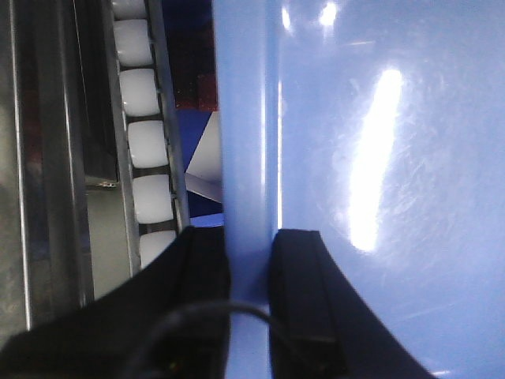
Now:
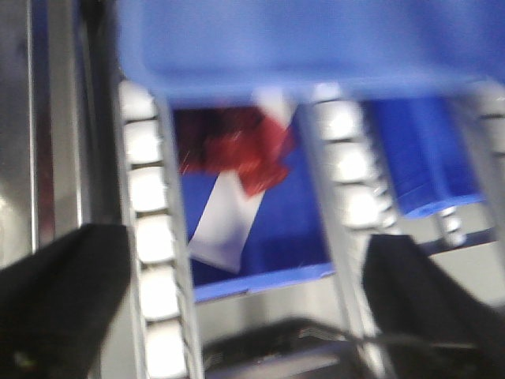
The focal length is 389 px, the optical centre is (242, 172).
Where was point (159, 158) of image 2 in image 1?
[149, 58]
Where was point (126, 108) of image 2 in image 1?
[114, 1]
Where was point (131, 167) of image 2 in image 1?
[119, 65]
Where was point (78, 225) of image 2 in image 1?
[65, 118]
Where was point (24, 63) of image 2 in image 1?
out of view
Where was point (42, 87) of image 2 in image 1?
out of view
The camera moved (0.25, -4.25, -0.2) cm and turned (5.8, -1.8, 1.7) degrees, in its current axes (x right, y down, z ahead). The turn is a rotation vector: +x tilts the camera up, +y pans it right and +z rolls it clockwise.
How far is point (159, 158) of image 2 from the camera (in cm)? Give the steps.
Match in image 1: (149, 58)
Lens distortion: small
Corrected for the turn = (149, 58) rotated by (-5.8, 1.8, -1.7) degrees = (161, 103)
Disparity in y = 103 - 158 = -55 px
Pixels from centre = 103 - 172 = -69 px
Depth = (focal length * move down - pixels from centre * move ahead) / disparity = (389 * (-4.25) - (-69) * (-0.2)) / (-55) = (-1653.25 - 13.8) / (-55) = -1667.05 / (-55) = 30.3 cm
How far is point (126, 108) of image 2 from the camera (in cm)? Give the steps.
Match in image 1: (114, 1)
Lens distortion: small
Corrected for the turn = (114, 1) rotated by (-5.8, 1.8, -1.7) degrees = (128, 51)
Disparity in y = 51 - 108 = -57 px
Pixels from centre = 51 - 172 = -121 px
Depth = (focal length * move down - pixels from centre * move ahead) / disparity = (389 * (-4.25) - (-121) * (-0.2)) / (-57) = (-1653.25 - 24.2) / (-57) = -1677.45 / (-57) = 29.4 cm
